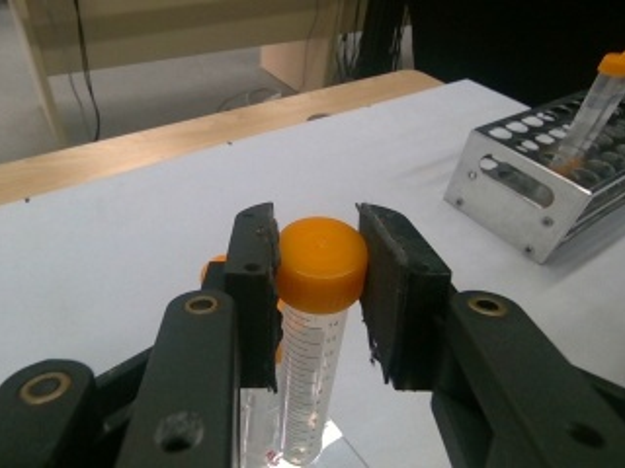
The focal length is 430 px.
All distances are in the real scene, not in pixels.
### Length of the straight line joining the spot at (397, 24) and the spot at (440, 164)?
around 123.5 cm

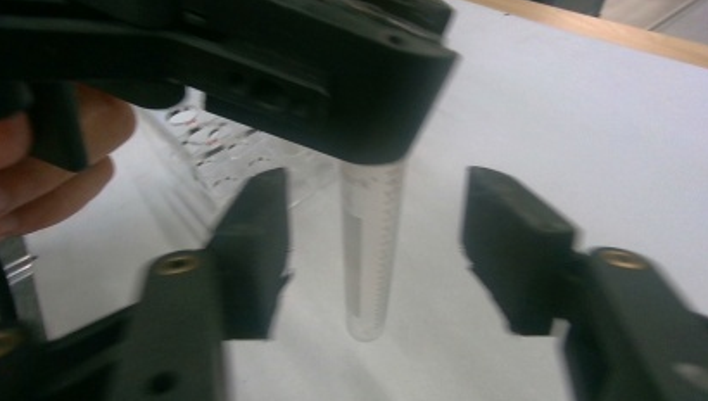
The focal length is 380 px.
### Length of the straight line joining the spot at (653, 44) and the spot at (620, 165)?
around 24.3 cm

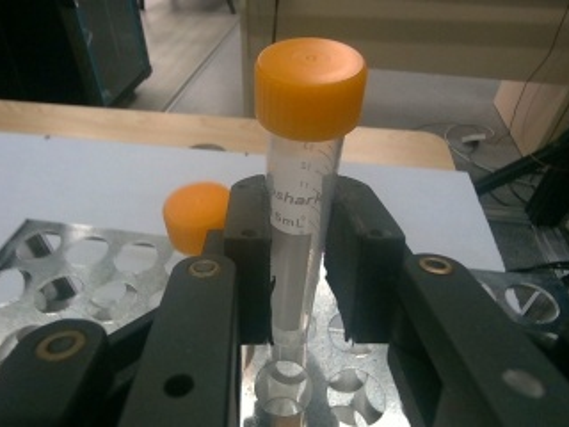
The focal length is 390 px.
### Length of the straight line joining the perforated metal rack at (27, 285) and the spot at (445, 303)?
around 16.1 cm

